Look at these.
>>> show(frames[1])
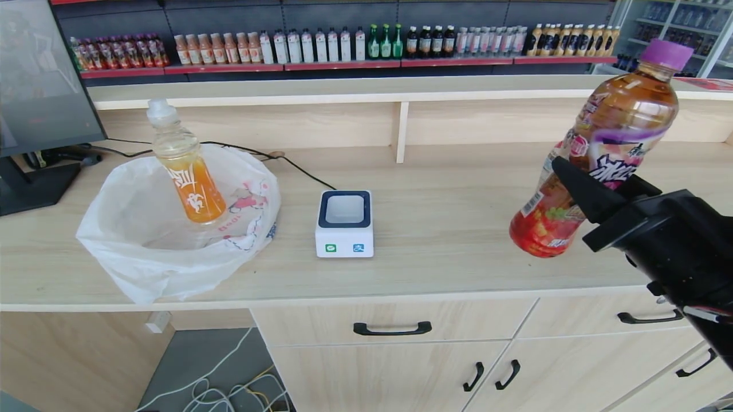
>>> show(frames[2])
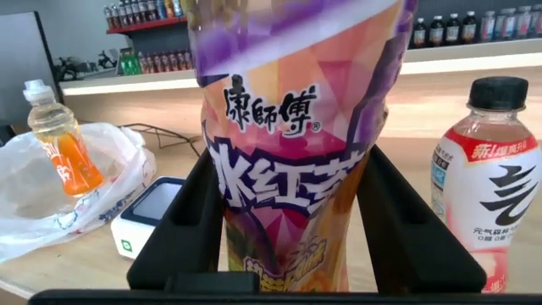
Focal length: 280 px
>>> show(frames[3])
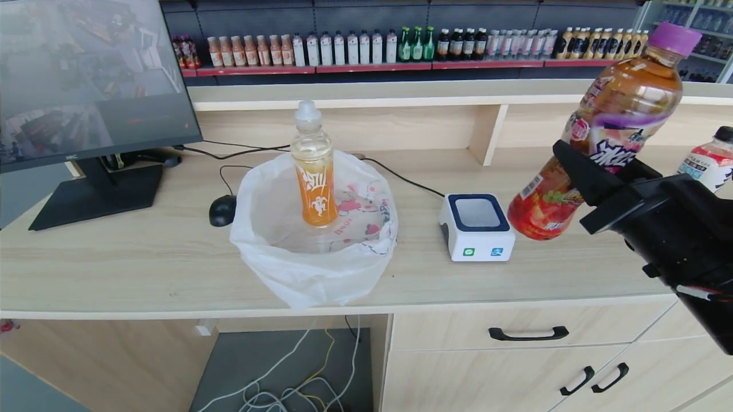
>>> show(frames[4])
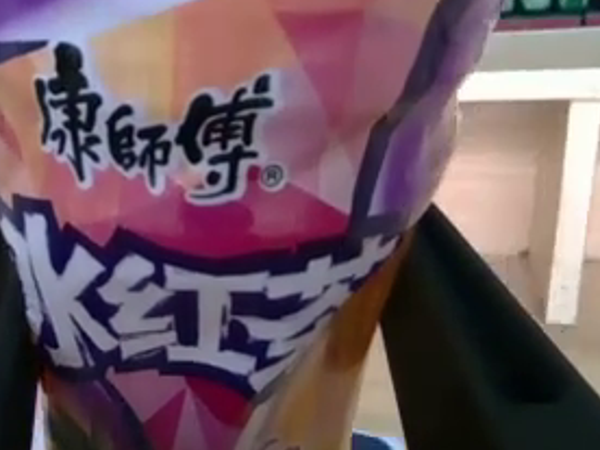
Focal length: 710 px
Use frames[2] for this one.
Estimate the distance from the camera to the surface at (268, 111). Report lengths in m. 0.070 m or so.
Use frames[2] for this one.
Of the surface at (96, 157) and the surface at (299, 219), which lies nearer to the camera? The closer one is the surface at (299, 219).
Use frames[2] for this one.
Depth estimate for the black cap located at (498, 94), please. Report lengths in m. Roughly 0.187 m from the viewpoint.
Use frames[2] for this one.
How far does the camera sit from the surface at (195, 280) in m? About 0.061 m.
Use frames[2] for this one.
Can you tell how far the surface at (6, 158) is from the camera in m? Looks like 0.544 m.
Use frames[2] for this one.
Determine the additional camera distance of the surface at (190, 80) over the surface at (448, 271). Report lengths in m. 0.548 m.
